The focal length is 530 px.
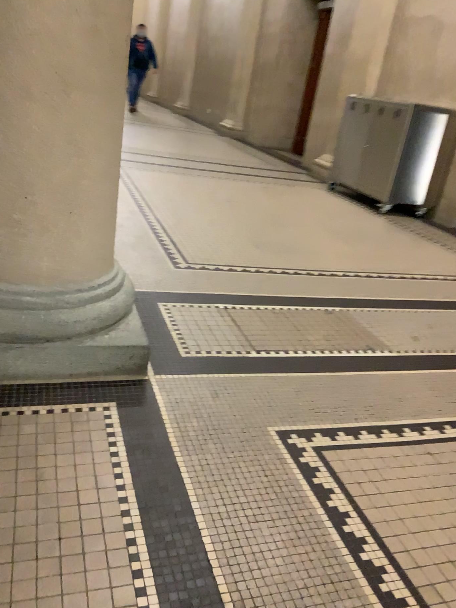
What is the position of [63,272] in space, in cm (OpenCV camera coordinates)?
(-51, -10, 163)

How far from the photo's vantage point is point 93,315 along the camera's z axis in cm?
168

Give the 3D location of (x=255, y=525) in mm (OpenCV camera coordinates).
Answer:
(62, 504, 1210)

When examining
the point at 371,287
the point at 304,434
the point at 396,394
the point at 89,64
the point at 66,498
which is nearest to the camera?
the point at 66,498

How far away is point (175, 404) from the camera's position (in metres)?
1.60

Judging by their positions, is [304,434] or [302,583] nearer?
[302,583]

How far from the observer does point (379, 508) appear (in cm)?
134

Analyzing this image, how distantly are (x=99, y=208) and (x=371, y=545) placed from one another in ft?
3.95

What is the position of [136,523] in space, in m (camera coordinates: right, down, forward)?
(-0.20, 0.48, 1.15)

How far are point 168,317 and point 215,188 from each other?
290 centimetres

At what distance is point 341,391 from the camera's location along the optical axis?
1842 millimetres

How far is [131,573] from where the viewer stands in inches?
41.2

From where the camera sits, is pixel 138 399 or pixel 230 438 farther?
pixel 138 399

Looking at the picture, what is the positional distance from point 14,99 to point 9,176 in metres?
0.20

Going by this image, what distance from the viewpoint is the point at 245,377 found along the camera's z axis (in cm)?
182

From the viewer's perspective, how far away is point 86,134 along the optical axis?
59.1 inches

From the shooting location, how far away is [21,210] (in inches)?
58.9

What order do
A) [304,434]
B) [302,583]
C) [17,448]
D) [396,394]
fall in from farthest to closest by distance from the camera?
[396,394] > [304,434] > [17,448] > [302,583]

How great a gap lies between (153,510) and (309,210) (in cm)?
387

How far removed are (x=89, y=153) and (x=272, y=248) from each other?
6.50 ft

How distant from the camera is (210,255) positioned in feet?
9.93

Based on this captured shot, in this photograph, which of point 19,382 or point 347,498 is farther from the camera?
point 19,382

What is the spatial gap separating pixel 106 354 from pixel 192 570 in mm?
774
